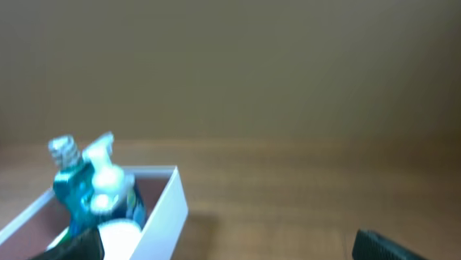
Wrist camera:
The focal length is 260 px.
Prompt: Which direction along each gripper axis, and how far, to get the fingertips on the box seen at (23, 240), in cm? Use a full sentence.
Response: It's 28.9 cm to the left, 19.2 cm down and 19.2 cm forward.

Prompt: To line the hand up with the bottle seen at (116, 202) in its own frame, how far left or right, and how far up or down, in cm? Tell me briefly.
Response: It's 15.8 cm to the left and 14.1 cm down.

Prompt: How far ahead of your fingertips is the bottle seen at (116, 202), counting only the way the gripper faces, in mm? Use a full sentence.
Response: In the pointing direction, the distance still to close between the jaws and the bottle seen at (116, 202) is 209 mm.

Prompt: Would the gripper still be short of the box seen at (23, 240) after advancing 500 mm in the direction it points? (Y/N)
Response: N

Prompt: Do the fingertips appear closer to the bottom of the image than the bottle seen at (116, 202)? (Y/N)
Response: Y.

